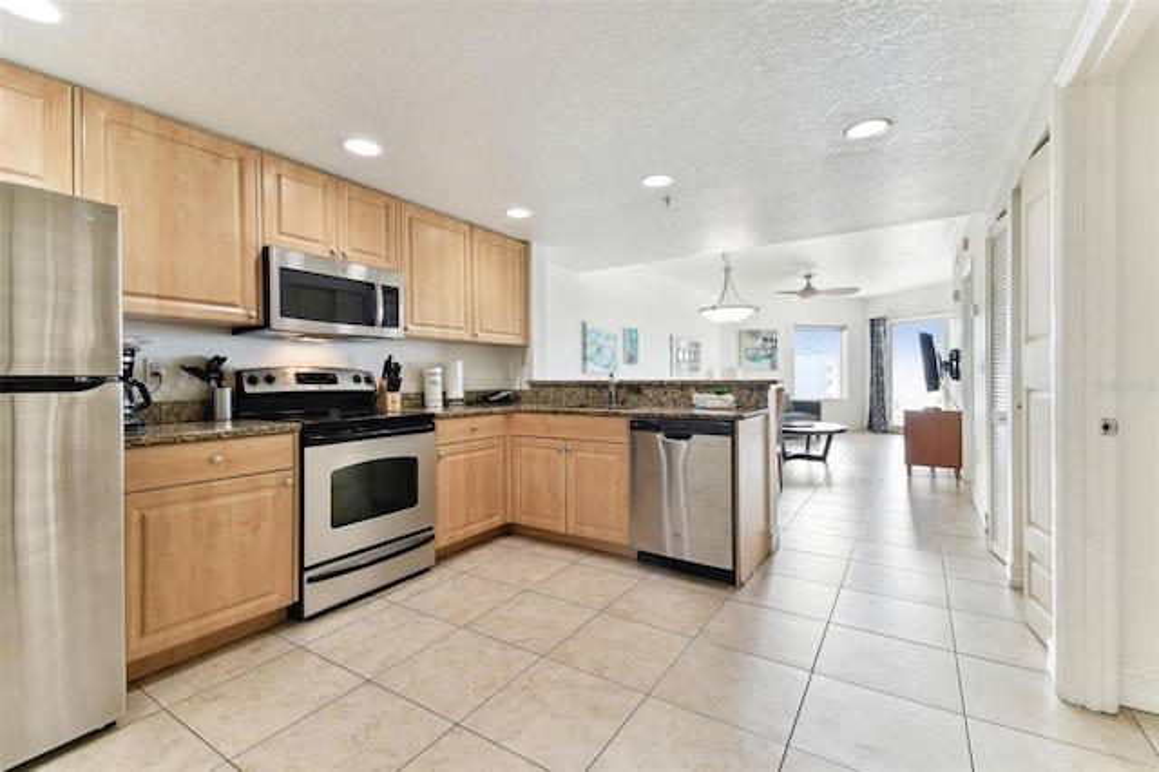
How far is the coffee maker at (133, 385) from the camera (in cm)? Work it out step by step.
Edge pixels: (133, 339), (138, 430)
Real size: about 36.2 cm
Size in pixels = sqrt((138 - 133)^2 + (430 - 339)^2) = 91 px
Focal length: about 510 px
Depth = focal length * real size / size in pixels = 510 * 36.2 / 91 = 202.9 cm
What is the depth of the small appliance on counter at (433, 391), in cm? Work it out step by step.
Edge pixels: (433, 366), (433, 410)
Real size: about 29.8 cm
Size in pixels = 410 - 366 = 44 px
Depth = focal length * real size / size in pixels = 510 * 29.8 / 44 = 345.4 cm
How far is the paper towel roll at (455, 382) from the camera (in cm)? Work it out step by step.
Edge pixels: (453, 360), (455, 404)
Real size: about 32.3 cm
Size in pixels = sqrt((455 - 453)^2 + (404 - 360)^2) = 44 px
Depth = focal length * real size / size in pixels = 510 * 32.3 / 44 = 374.4 cm
